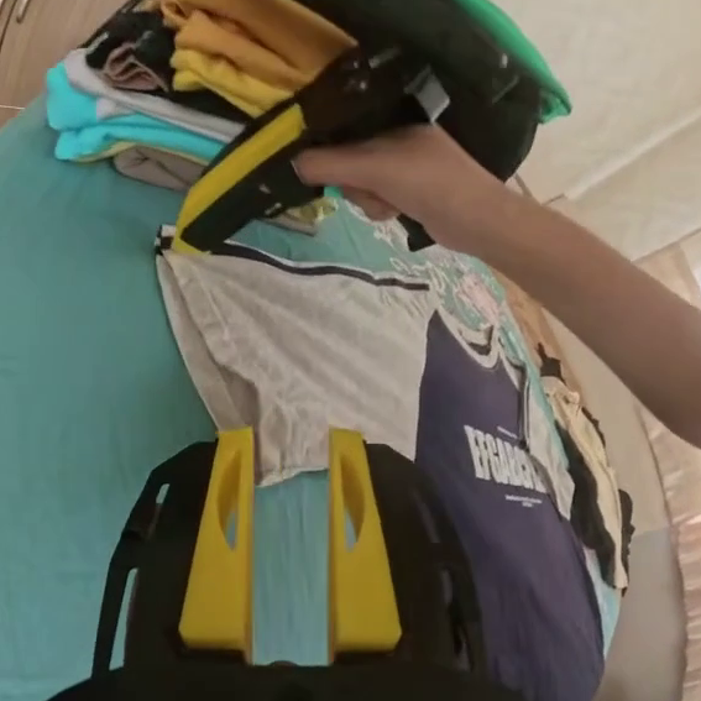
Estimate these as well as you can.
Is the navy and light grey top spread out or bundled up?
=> It is spread out mostly flat, with its sleeve extended.
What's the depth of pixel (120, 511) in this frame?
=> 0.129 meters or so.
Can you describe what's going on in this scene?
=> Someone is holding a black and yellow gripper at the end of a sleeve on a navy and light grey top, while a second gripper with yellow jaws is in the foreground. The top lies on a teal cloth-covered surface, with a stack of colorful folded clothes at the top left. More dark and cream clothes lie off to the right.
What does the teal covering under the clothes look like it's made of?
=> It looks like it's made of fabric, like a bedsheet.
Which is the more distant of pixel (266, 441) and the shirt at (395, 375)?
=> The shirt at (395, 375) is farther.
